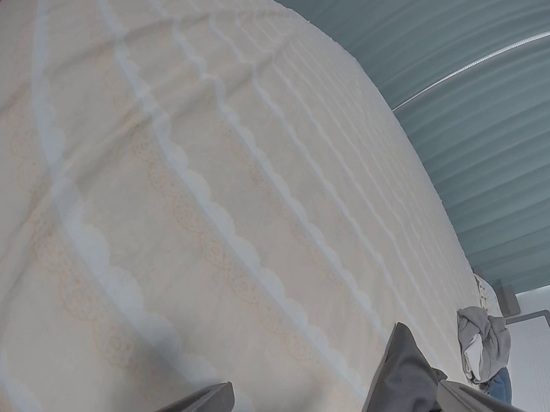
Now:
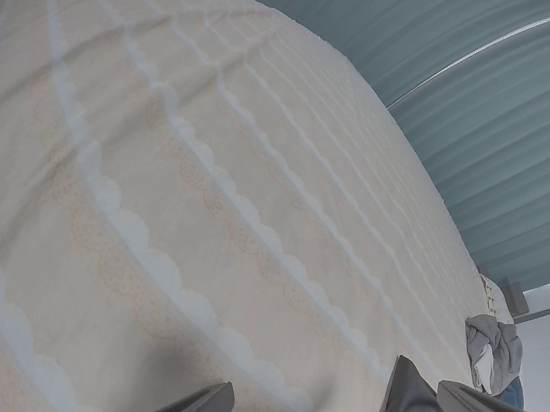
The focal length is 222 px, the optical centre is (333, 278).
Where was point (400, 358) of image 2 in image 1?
[398, 324]
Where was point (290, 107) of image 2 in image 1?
[310, 106]
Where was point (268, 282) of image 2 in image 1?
[297, 241]
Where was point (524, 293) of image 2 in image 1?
[517, 295]
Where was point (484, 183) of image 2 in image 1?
[482, 187]
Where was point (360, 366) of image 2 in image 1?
[365, 322]
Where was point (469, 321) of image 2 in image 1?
[461, 312]
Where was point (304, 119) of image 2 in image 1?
[321, 117]
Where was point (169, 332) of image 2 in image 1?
[226, 264]
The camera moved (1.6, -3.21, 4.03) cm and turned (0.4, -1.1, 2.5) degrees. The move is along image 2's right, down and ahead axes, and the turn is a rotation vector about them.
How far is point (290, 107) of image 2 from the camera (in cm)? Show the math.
In image 1: (310, 106)
Lens distortion: too large to triangulate
Depth ~ 24.6 cm
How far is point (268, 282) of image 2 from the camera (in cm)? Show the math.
In image 1: (297, 241)
Lens distortion: small
Without the rotation = (297, 241) rotated by (-0.4, 1.1, -2.5) degrees = (300, 244)
Disparity in y = 244 - 282 = -38 px
Pixels from centre = 244 - 278 = -34 px
Depth = (focal length * move down - pixels from centre * move ahead) / disparity = (222 * (-3.21) - (-34) * 4.03) / (-38) = (-712.62 - (-137.02)) / (-38) = -575.6 / (-38) = 15.1 cm
